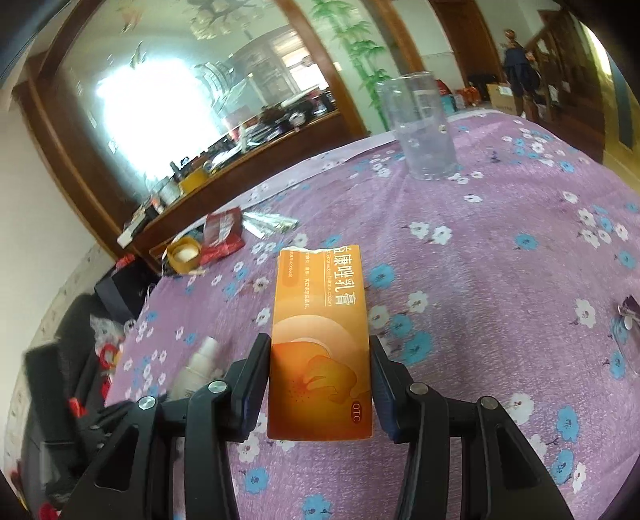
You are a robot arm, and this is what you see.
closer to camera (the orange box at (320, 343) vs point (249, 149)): the orange box at (320, 343)
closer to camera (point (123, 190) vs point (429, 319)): point (429, 319)
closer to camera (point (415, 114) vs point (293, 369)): point (293, 369)
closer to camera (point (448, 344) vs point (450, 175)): point (448, 344)
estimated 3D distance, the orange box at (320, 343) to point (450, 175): 311 millimeters
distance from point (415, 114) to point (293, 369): 328 millimeters
